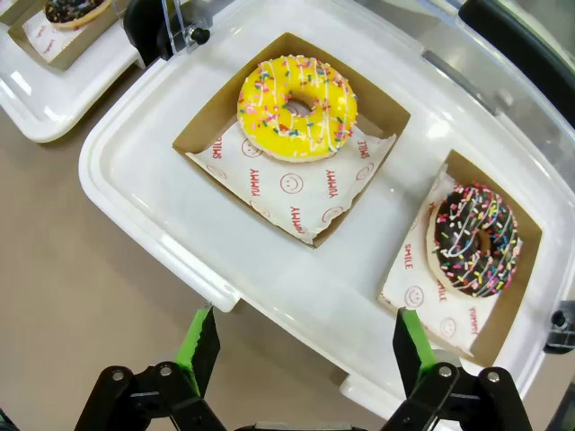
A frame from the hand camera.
Supposing the image were spun a quarter turn four times, would the sprinkled donut at column 473, row 242 lie to the left or right of the yellow donut at column 290, row 136?
Answer: right
If the image is given a quarter turn clockwise, would the sprinkled donut at column 473, row 242 end up above or below the yellow donut at column 290, row 136?
Answer: below
